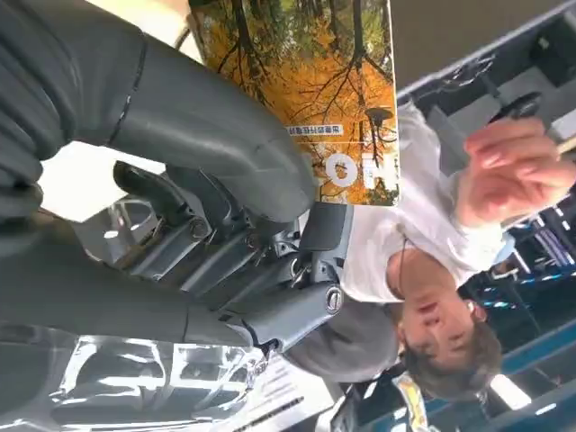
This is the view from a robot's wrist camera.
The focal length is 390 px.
Would you say the point at column 391, row 230 is behind the point at column 90, row 175, depth-wise, from the camera's view? True or false? -> True
What is the distance between the camera and the point at column 385, row 280 (centimeters)? -> Approx. 91.5 cm
Find the distance between the point at column 274, row 373 and the camera. Give it in centimeters. -> Approx. 655.4 cm
Tell me the distance from the viewpoint to the point at column 412, row 252. Give it in centimeters. -> Approx. 89.4 cm
What's the depth to the point at column 392, row 245 (centimeters)? -> Approx. 92.3 cm
I'd like the distance from the camera to the point at column 122, row 234. Give it in centimeters. -> Approx. 194.4 cm
